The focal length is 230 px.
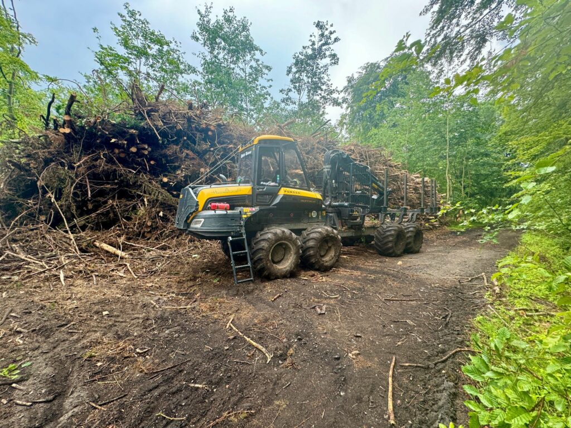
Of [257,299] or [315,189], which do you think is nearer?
[257,299]

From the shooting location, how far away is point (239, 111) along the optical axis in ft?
59.3

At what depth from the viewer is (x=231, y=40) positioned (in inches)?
738

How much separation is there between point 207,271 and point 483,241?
4276 millimetres

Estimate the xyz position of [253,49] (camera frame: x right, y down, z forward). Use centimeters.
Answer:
(-268, -1380, 1939)

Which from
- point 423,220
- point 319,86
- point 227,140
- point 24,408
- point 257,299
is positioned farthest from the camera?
point 319,86

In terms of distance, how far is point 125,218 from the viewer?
6.19 metres

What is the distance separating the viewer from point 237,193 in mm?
4277

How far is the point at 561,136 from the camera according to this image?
2.29 metres

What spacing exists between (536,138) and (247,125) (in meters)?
8.66

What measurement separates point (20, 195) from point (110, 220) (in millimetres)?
2241

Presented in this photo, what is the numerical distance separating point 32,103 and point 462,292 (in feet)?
57.4

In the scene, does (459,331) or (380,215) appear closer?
(459,331)

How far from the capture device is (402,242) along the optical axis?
6281 millimetres

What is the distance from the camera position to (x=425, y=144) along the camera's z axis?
12938 millimetres

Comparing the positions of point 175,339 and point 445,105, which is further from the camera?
point 445,105

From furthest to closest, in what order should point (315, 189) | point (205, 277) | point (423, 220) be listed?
point (423, 220)
point (315, 189)
point (205, 277)

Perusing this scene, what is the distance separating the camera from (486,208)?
2.03m

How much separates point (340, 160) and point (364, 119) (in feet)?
60.1

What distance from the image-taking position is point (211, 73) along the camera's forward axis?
57.6 ft

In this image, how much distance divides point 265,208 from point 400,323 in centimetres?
286

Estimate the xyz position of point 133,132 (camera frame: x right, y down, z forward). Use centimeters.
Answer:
(-433, -233, 661)

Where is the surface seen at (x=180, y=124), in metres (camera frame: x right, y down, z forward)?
(-3.28, -2.80, 7.23)
